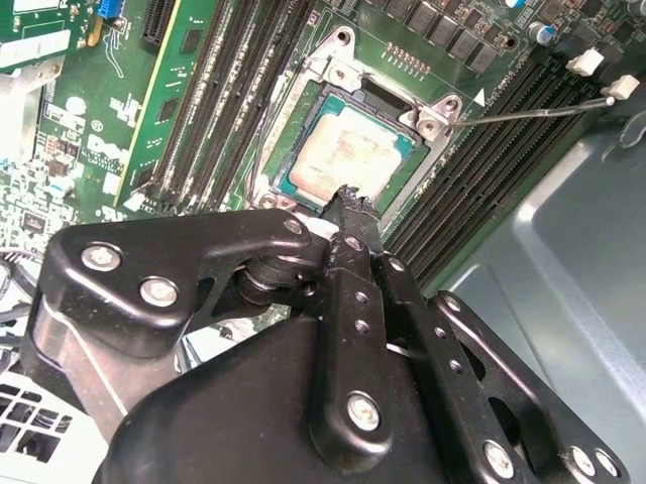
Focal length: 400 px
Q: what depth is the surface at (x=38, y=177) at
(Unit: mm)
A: 202 millimeters
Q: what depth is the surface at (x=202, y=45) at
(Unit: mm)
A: 161 millimeters
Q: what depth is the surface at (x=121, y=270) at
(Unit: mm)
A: 69 millimeters
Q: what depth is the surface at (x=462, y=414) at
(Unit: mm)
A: 71 millimeters
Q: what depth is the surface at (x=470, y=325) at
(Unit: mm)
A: 113 millimeters
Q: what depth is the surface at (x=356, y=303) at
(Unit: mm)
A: 89 millimeters
